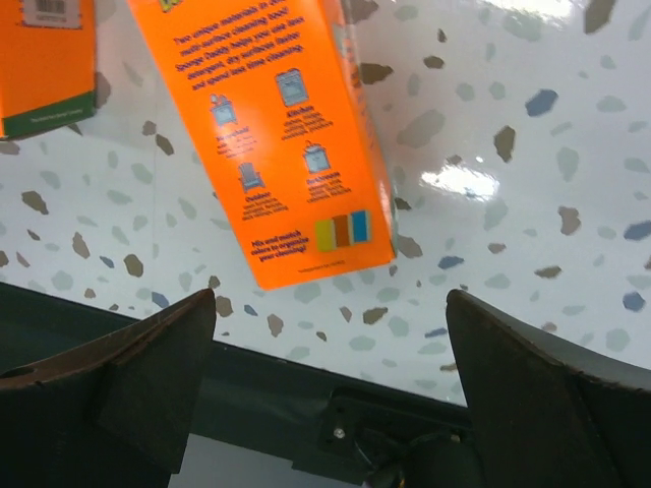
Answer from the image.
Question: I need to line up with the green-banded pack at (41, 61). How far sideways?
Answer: left by 13.7 cm

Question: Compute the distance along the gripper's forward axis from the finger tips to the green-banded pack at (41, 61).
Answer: approximately 10.7 cm

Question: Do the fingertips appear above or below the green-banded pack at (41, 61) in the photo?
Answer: below

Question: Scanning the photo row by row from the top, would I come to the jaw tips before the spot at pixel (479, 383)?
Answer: yes

